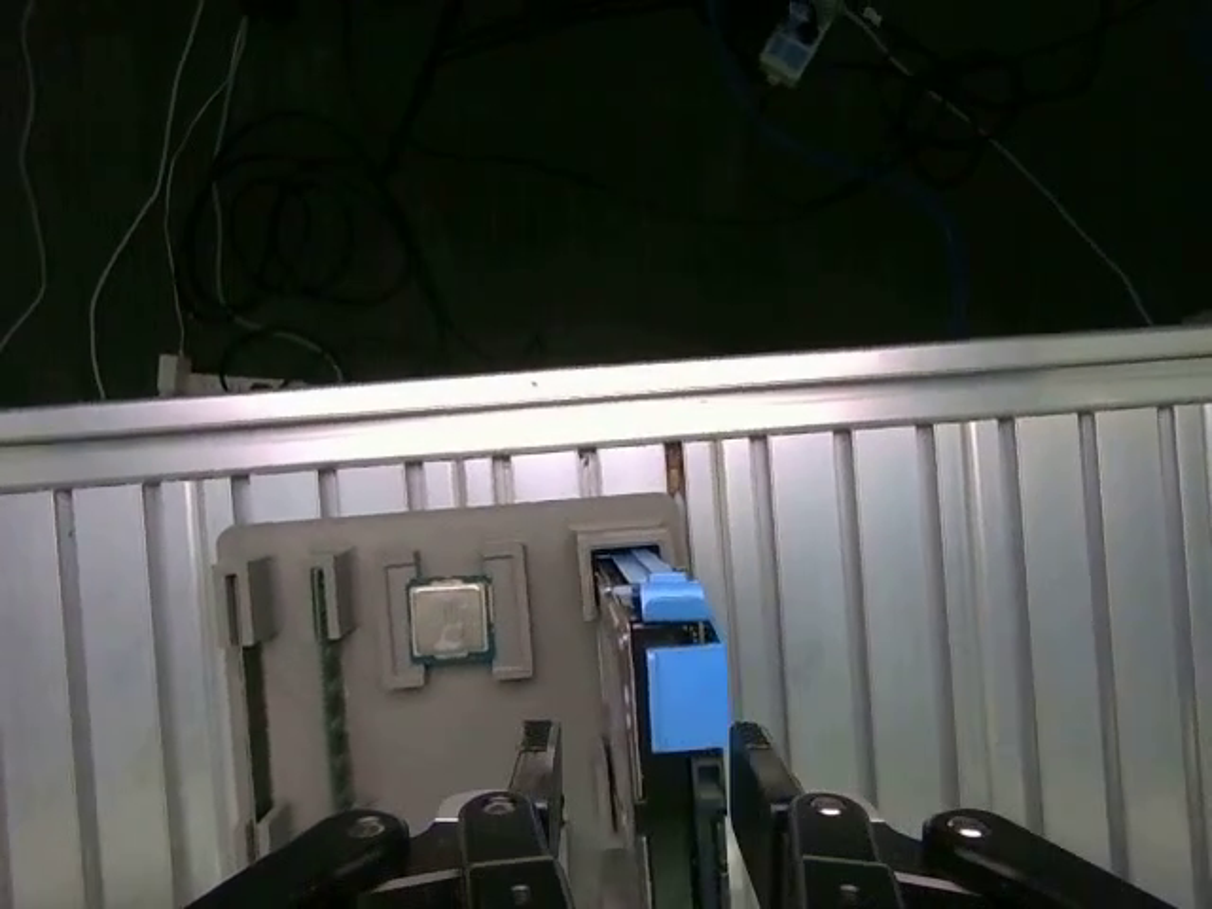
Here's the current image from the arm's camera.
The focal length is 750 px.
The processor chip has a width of 36 millimeters.
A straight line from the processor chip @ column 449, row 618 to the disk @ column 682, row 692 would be 162 millimeters long.
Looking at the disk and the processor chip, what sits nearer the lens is the disk.
